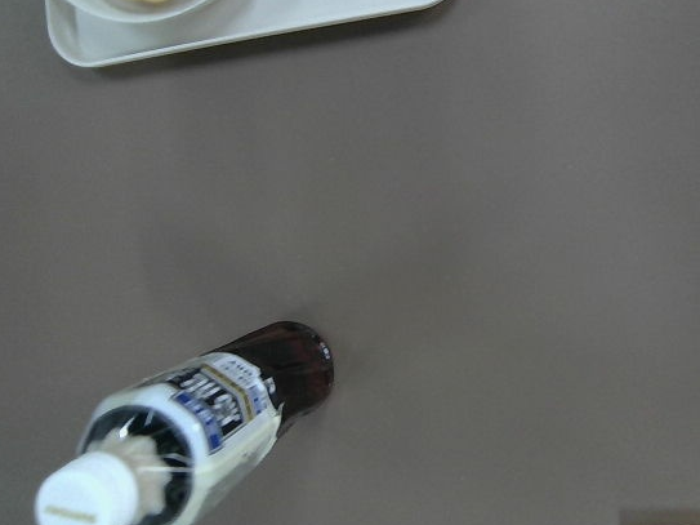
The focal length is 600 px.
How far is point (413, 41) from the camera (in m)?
0.40
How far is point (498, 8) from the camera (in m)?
0.38
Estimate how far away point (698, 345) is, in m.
0.36
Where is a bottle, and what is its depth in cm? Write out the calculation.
Location: (170, 441)
Opposite edges: (135, 385), (232, 486)
Apparent size = √((232 − 135)² + (486 − 385)²) = 140 px
Physical size ≈ 6.0 cm
Depth = focal length × physical size ÷ apparent size = 600 × 6.0 ÷ 140 = 25.7 cm
